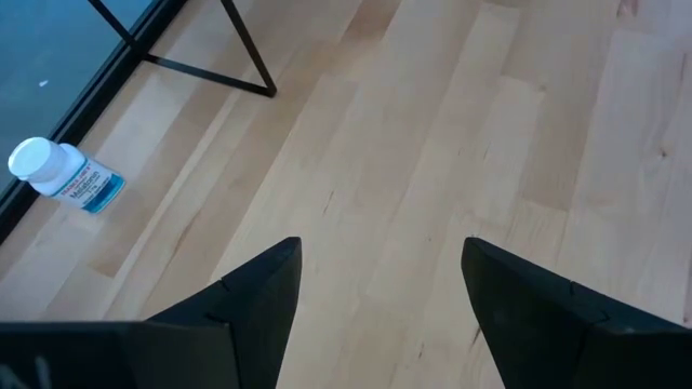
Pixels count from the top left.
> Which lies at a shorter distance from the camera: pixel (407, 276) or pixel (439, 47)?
pixel (407, 276)
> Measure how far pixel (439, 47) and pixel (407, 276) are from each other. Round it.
~26 cm
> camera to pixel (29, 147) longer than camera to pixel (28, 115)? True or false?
false
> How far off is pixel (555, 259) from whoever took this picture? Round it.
~30 cm
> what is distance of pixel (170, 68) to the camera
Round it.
~44 cm
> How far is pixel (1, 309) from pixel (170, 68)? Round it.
~31 cm
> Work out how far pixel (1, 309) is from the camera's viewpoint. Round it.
~35 cm
